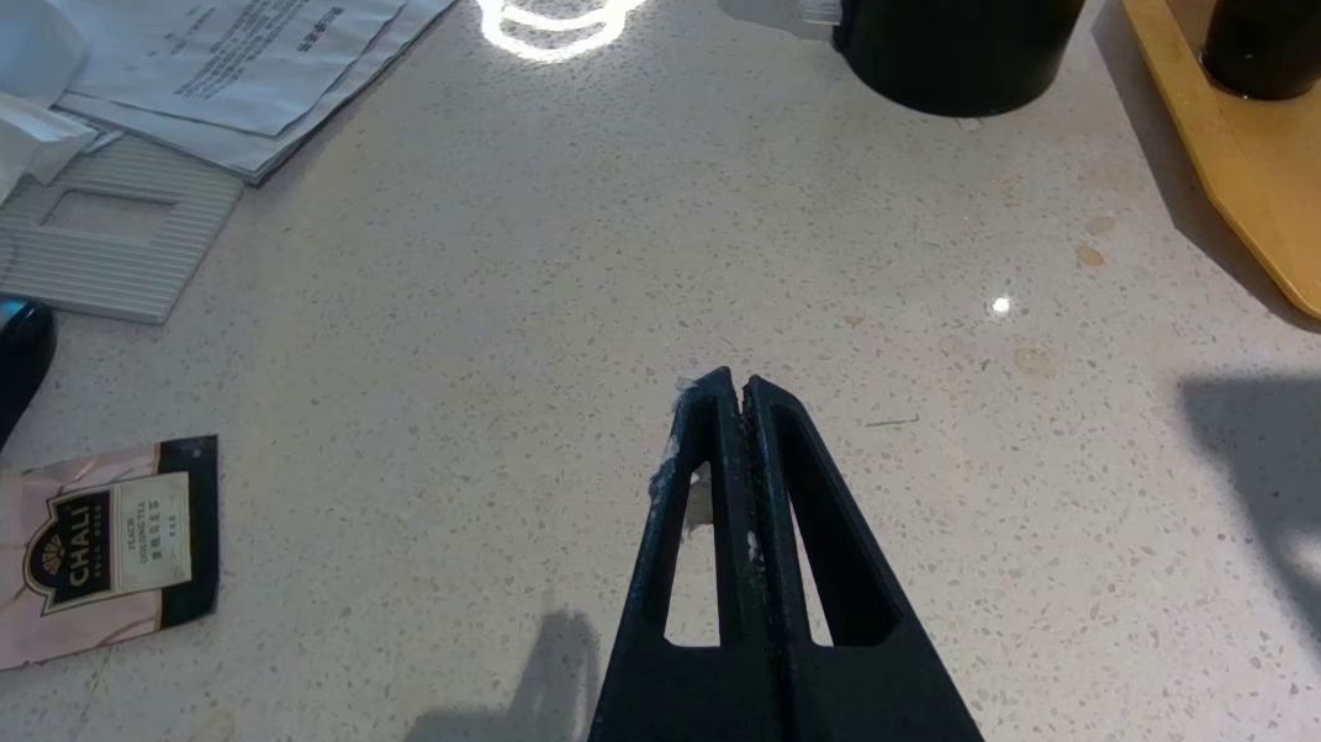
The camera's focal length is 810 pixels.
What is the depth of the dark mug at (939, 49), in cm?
45.7
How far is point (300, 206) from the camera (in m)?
0.438
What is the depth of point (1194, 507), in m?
0.350
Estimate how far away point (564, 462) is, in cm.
36.1
